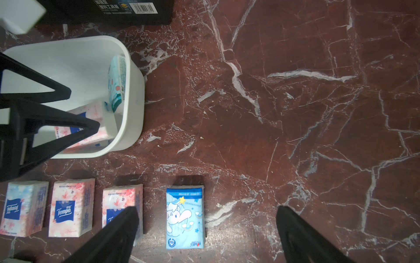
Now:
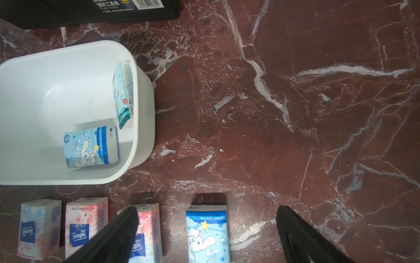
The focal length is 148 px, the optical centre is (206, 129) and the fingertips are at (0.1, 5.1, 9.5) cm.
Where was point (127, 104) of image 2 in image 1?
[119, 91]
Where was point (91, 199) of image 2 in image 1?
[78, 179]
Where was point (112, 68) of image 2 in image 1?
[109, 61]
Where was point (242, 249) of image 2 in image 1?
[216, 226]
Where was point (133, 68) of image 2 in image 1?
[127, 60]
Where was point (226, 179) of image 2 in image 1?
[204, 163]
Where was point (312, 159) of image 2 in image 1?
[278, 146]
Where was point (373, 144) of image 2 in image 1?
[326, 135]
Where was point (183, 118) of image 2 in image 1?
[169, 109]
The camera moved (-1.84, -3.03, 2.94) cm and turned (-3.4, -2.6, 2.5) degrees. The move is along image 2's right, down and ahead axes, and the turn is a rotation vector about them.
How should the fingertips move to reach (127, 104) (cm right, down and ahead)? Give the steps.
Match in image 1: (119, 91)
Lens distortion: small
Corrected for the turn = (119, 91) rotated by (3.4, 2.6, -2.5) degrees = (125, 86)
Parallax in y = 86 - 104 = -18 px
Pixels from centre = 86 - 129 = -43 px
Depth = (focal length * move down - pixels from centre * move ahead) / parallax = (148 * (-3.03) - (-43) * 2.94) / (-18) = (-448.44 - (-126.42)) / (-18) = -322.02 / (-18) = 17.9 cm
Right of the camera: about -9.6 cm
Down from the camera: about -2.8 cm
Offset = (right, down, depth) - fingertips = (-9.6, -2.8, 17.9) - (0.1, 5.1, 9.5) = (-9.7, -7.9, 8.4) cm
Would closing now pinch that exact spot? no
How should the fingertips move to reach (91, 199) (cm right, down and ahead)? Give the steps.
Match in image 1: (78, 179)
Lens distortion: small
Corrected for the turn = (78, 179) rotated by (3.4, 2.6, -2.5) degrees = (93, 173)
Parallax in y = 173 - 199 = -26 px
Pixels from centre = 173 - 129 = 44 px
Depth = (focal length * move down - pixels from centre * move ahead) / parallax = (148 * (-3.03) - 44 * 2.94) / (-26) = (-448.44 - 129.36) / (-26) = -577.8 / (-26) = 22.2 cm
Right of the camera: about -17.3 cm
Down from the camera: about 9.9 cm
Offset = (right, down, depth) - fingertips = (-17.3, 9.9, 22.2) - (0.1, 5.1, 9.5) = (-17.4, 4.8, 12.7) cm
Would closing now pinch that exact spot? no
